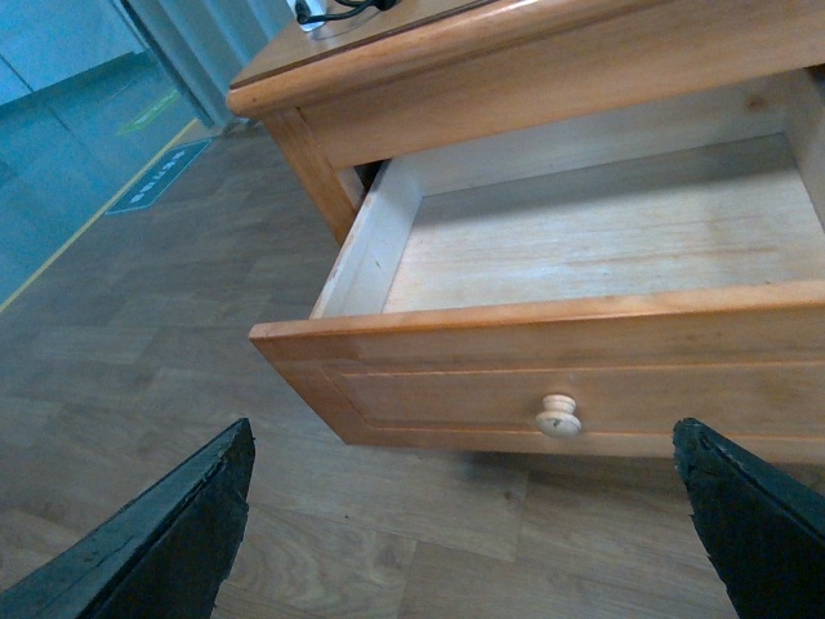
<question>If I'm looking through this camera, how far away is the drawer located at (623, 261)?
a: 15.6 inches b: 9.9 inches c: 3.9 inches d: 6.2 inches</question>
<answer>a</answer>
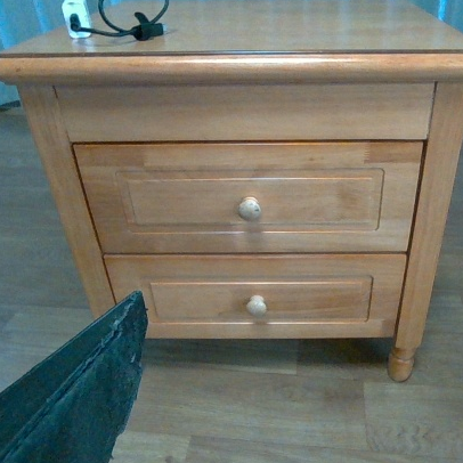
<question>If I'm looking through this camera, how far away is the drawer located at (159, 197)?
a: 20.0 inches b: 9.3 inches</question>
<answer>a</answer>
